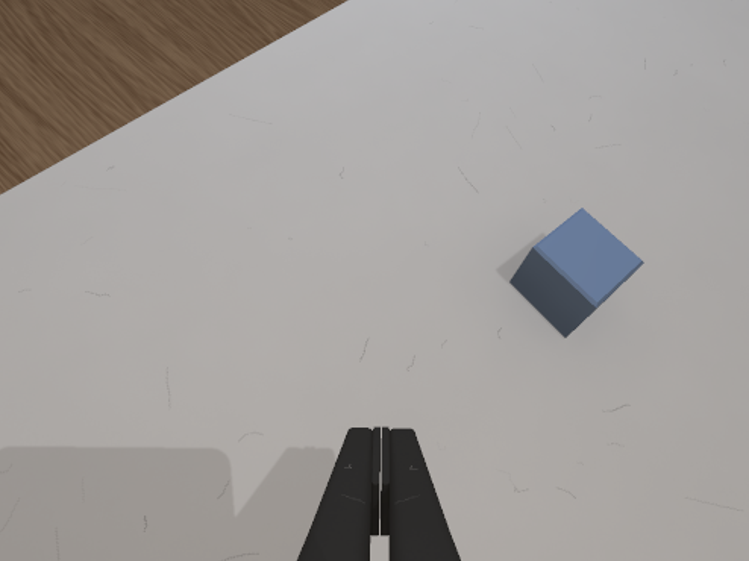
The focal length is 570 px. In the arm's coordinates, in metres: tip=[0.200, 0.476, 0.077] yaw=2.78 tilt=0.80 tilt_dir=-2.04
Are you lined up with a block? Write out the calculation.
Block: pixel (573, 272)
Where the gripper would land if lowered straight down: (357, 492)
Gap right in the image ≈ 0.079 m
Gap up in the image ≈ 0.076 m
Image right, in the arm's axes = (cos(yaw), sin(yaw)) = (cos(2.78), sin(2.78)) = (-0.935, 0.354)
Image up, in the arm's axes = (-sin(yaw), cos(yaw)) = (-0.354, -0.935)
Move = gap right * image right + gap up * image up = 0.079 * (-0.935, 0.354) + 0.076 * (-0.354, -0.935) = (-0.101, -0.043) m
Target = tip + move = (0.200, 0.476) + (-0.101, -0.043) = (0.099, 0.433) m
Distance to move = sqrt((-0.101)^2 + (-0.043)^2) = 0.110 m
Lined up (within 0.02 m)? 0.110 >= 0.02, so no
